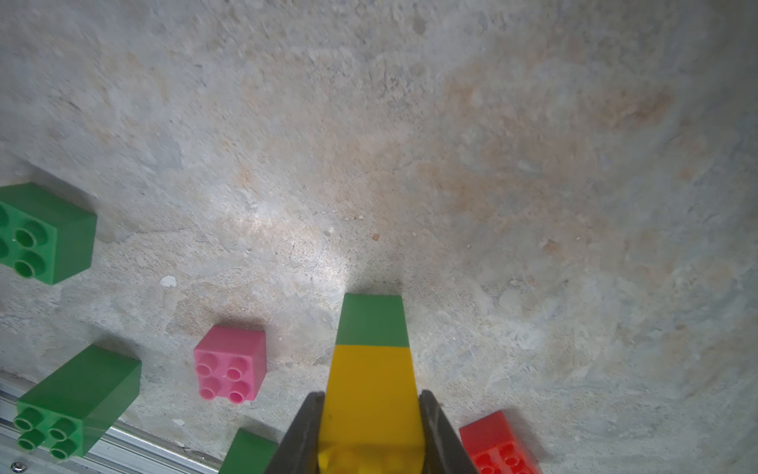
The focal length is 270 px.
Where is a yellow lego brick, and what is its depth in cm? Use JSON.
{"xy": [372, 431], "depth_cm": 7.5}
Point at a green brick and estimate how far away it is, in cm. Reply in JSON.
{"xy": [51, 214], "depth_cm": 11.7}
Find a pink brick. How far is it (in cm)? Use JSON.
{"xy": [230, 352], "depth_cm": 13.8}
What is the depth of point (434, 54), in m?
0.098
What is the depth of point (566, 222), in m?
0.122
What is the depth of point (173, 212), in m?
0.123
